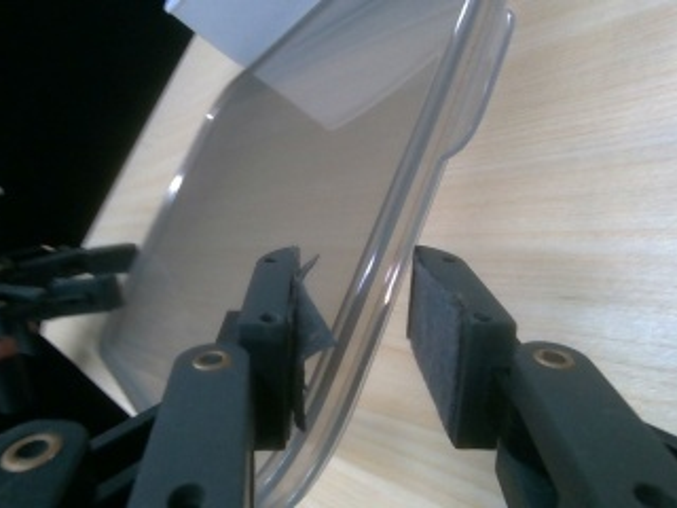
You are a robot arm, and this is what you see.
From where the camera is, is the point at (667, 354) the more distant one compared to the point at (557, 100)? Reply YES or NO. NO
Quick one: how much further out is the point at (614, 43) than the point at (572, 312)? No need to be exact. Depth difference is 1 inch.
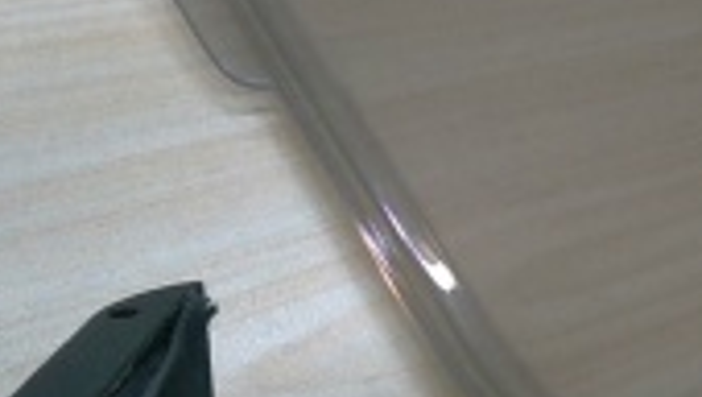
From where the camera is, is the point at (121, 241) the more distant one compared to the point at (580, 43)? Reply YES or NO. NO
